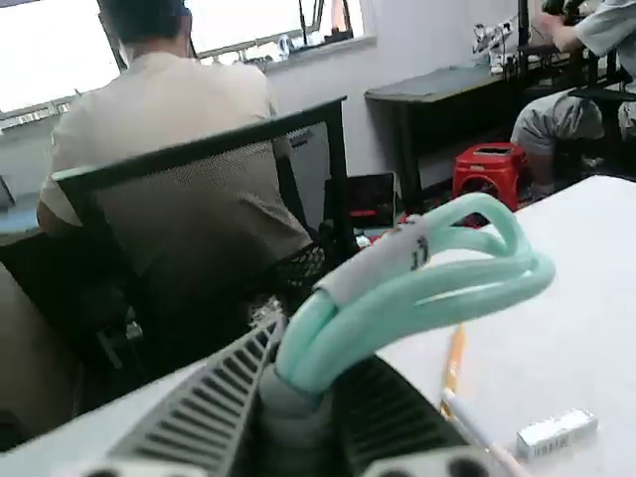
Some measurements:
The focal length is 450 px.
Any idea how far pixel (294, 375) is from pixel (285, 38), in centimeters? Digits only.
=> 242.7
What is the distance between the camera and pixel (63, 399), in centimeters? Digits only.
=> 121.7
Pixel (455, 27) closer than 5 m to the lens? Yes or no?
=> Yes
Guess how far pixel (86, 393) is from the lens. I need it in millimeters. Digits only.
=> 1348
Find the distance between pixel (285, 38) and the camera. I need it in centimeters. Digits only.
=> 227.6
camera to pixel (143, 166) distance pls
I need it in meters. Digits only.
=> 0.685
